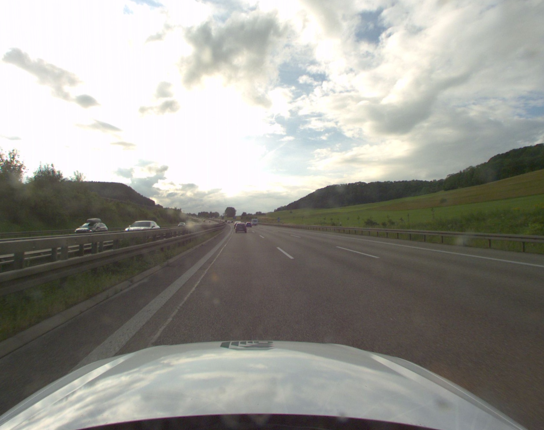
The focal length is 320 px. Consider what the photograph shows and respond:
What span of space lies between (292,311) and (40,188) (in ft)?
168

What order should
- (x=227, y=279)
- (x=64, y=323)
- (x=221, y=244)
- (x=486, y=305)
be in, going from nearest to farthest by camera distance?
(x=64, y=323), (x=486, y=305), (x=227, y=279), (x=221, y=244)

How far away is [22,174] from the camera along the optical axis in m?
42.3

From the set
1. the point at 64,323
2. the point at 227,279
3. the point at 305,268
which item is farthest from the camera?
the point at 305,268

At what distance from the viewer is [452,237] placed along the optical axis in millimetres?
24213

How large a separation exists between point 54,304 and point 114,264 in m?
4.14

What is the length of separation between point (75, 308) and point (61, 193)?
177ft

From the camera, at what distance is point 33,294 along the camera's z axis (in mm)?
5237

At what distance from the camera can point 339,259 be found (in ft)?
42.4

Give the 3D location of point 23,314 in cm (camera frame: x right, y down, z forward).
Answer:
(-377, 149, 449)

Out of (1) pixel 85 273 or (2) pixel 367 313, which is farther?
(1) pixel 85 273

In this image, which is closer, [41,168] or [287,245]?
[287,245]

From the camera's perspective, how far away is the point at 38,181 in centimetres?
4681

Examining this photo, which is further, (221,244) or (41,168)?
(41,168)

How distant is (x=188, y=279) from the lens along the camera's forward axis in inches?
329

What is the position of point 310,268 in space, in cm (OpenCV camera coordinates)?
(115, 169, 1033)

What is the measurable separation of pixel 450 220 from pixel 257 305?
1070 inches

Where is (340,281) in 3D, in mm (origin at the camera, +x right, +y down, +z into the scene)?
(1651, 1630, 8108)

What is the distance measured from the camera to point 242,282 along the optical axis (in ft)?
26.2

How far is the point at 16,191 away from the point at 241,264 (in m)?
37.5

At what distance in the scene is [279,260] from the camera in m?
12.4

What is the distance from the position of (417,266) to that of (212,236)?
22565mm

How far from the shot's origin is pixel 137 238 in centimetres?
1181
